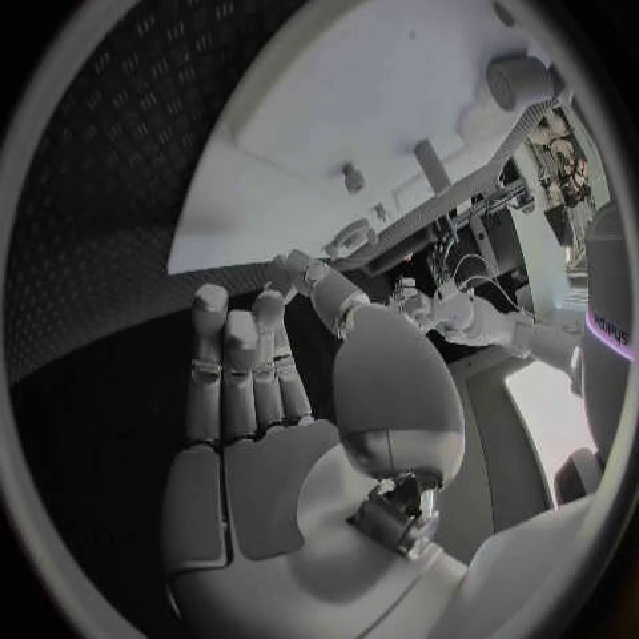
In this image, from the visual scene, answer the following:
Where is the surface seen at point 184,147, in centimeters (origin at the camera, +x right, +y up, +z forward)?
(-6.1, 6.5, 5.6)

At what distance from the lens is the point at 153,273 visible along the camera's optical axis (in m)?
0.112

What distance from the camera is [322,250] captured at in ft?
0.976

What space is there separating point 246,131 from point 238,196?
48 millimetres

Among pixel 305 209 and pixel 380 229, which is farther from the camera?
pixel 380 229

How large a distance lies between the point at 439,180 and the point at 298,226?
0.136 m

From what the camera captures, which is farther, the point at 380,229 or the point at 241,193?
the point at 380,229

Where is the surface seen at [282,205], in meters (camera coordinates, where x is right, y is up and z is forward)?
(-0.024, 0.071, 0.129)

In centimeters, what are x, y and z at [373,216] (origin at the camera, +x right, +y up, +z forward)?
(9.3, 13.0, 25.7)

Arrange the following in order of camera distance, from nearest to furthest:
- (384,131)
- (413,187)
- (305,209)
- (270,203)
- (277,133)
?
1. (277,133)
2. (384,131)
3. (270,203)
4. (305,209)
5. (413,187)

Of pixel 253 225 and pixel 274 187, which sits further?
pixel 253 225

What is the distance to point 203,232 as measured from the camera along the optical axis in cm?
10.7

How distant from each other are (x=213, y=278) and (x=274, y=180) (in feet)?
0.403

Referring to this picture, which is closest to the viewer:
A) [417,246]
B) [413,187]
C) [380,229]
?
[413,187]

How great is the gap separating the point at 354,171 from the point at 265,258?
0.456 feet

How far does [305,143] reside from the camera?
0.073 metres

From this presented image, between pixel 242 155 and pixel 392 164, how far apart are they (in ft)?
0.397

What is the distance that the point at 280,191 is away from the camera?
0.365 ft

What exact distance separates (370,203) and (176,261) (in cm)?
21.5

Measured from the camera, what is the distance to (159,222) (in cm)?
8.0

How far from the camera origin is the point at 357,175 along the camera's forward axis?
10.1 cm

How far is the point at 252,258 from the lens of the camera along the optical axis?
0.629 ft

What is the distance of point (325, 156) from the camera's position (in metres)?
0.088
